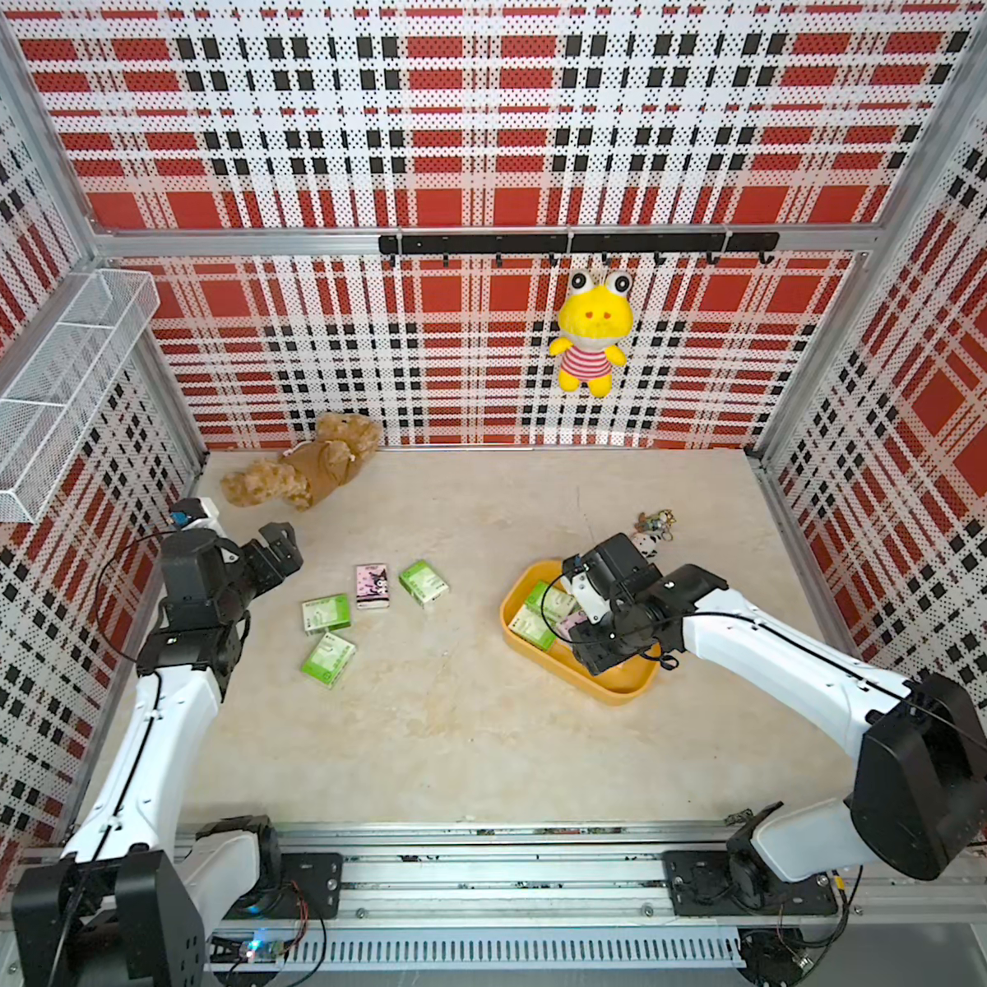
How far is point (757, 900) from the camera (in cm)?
66.5
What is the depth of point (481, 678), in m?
0.936
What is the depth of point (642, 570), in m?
0.679
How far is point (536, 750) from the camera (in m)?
0.872
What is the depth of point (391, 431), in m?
1.273
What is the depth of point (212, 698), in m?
0.558
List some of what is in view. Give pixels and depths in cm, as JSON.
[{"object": "green tissue pack", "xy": [328, 613], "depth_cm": 97.3}, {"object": "pink tissue pack", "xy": [372, 581], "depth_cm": 101.2}, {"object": "small keychain toy", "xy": [663, 521], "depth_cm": 110.5}, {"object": "brown teddy bear", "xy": [341, 444], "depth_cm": 106.9}]
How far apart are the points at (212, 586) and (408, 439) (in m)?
0.710
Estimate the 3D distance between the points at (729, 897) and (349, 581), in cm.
69.9
